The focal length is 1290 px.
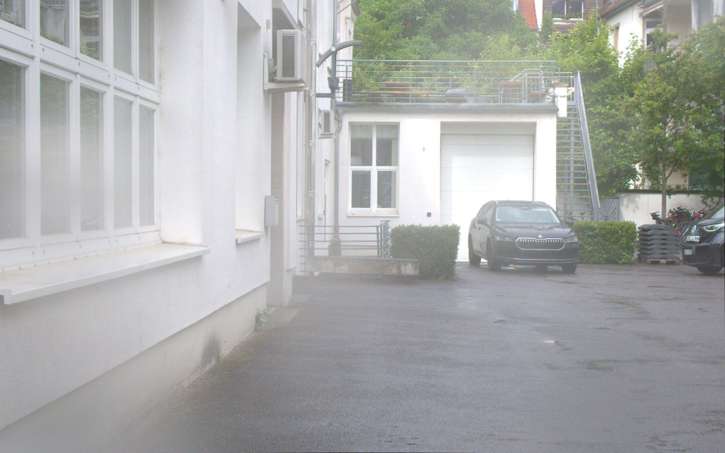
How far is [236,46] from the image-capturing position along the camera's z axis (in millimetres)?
10874

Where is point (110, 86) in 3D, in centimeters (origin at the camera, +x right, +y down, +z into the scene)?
(-152, -82, 789)

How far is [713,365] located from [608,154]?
32.1 metres

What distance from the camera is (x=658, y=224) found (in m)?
38.5

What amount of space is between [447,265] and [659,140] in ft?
56.8

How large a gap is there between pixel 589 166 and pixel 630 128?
271cm

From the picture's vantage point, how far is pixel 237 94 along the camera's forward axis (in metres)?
10.9

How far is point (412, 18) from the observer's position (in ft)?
205

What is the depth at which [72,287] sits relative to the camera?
599cm

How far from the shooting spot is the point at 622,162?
143 feet

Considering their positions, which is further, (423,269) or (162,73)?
(423,269)

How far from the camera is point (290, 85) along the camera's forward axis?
13.3 meters

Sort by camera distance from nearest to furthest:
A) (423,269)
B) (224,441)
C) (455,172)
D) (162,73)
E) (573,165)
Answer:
(224,441)
(162,73)
(423,269)
(455,172)
(573,165)

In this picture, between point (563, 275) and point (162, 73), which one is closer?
point (162, 73)

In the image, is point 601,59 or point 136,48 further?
point 601,59

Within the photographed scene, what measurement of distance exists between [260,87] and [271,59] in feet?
1.01

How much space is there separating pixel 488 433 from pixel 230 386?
2474mm

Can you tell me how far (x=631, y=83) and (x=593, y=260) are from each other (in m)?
15.4

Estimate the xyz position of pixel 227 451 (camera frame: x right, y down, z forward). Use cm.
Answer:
(-74, 127, 720)

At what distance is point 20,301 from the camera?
517 cm

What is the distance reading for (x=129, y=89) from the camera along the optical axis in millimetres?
8364

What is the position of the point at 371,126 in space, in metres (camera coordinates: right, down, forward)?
(0.29, -2.48, 33.83)

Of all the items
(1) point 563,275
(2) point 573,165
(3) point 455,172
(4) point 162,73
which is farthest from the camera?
(2) point 573,165
